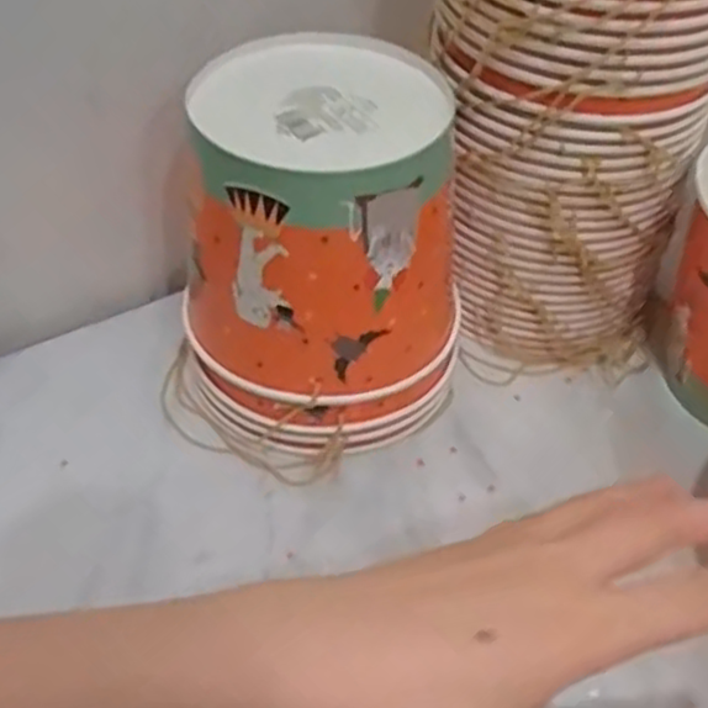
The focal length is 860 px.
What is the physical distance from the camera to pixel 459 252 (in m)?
0.510

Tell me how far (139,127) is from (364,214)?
18.8cm

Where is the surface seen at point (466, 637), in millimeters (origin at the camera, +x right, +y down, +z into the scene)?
(34, 86, 254)

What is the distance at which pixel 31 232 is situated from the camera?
53.7 cm

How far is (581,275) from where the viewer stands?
1.674ft

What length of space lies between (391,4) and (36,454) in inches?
13.80

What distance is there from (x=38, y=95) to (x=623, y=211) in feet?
1.066

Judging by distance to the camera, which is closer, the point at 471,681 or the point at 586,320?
the point at 471,681

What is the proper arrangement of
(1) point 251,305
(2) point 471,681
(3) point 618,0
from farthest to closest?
1. (1) point 251,305
2. (3) point 618,0
3. (2) point 471,681

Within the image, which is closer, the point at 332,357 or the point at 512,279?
the point at 332,357

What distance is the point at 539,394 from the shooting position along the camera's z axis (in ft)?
1.750

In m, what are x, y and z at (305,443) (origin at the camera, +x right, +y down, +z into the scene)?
(-0.027, 0.051, 0.486)

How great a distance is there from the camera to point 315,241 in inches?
16.01

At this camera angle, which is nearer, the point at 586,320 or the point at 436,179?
the point at 436,179

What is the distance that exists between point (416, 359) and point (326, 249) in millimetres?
96

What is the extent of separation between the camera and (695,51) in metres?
0.432

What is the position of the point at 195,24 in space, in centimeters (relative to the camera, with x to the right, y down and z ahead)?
(-8.7, -18.2, 49.9)

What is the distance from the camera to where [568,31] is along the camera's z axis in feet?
1.333

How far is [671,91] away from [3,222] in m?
0.381

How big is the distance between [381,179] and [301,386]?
124 millimetres

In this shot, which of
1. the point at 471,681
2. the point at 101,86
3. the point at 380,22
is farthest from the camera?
the point at 380,22

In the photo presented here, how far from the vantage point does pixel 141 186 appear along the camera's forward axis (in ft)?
1.777

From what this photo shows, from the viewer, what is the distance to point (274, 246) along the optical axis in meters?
0.412
